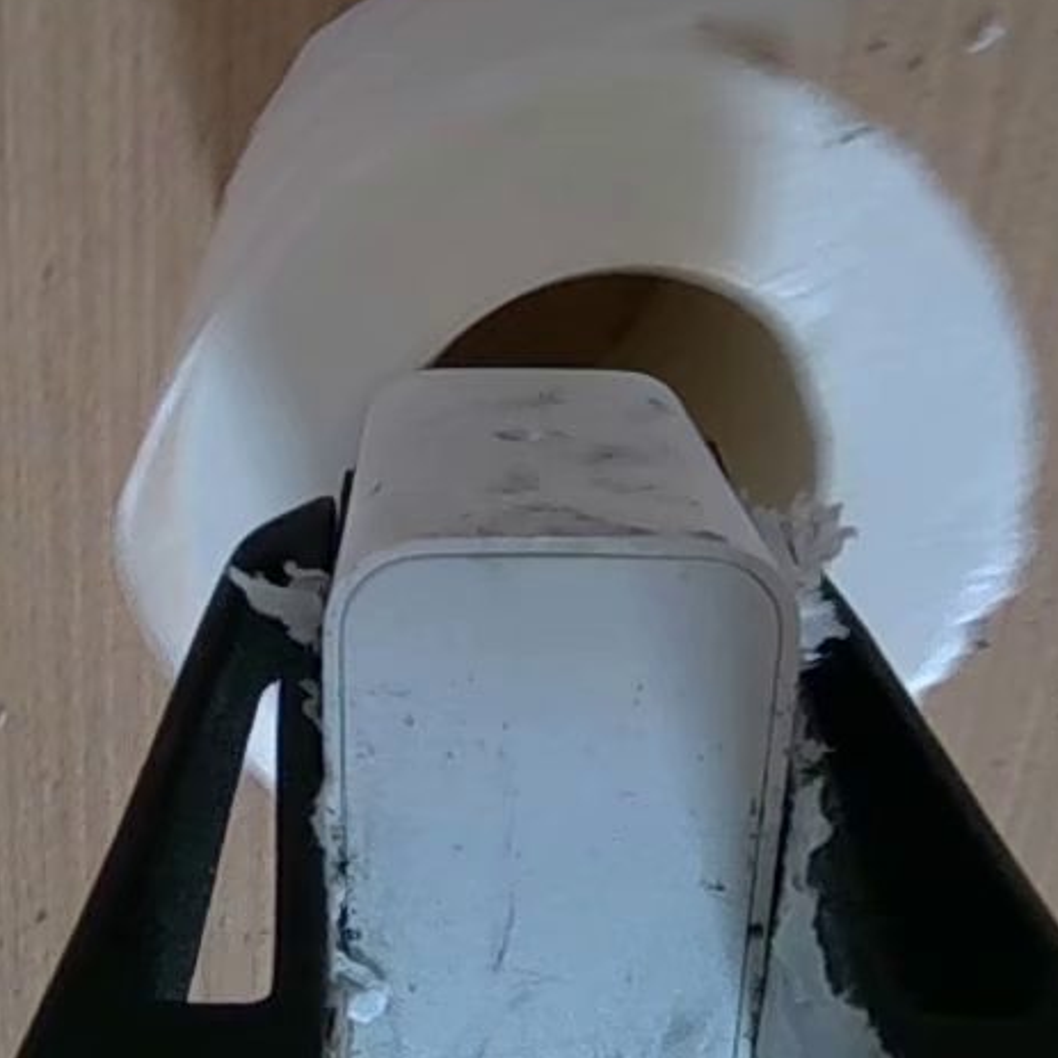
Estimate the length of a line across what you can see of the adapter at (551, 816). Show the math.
Real size ≈ 3.3 cm
Edges: (323, 811), (782, 823)
Apparent size = √((782 - 323)² + (823 - 811)²) = 459 px
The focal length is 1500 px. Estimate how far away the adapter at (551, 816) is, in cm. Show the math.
Distance = focal length · real size / apparent size = 1500 · 3.3 / 459 = 10.8 cm
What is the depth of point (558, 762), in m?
0.105
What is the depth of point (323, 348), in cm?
14.5
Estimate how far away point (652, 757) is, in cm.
10.4
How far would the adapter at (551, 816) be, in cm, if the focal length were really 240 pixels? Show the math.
Distance = focal length · real size / apparent size = 240 · 3.3 / 459 = 1.7 cm
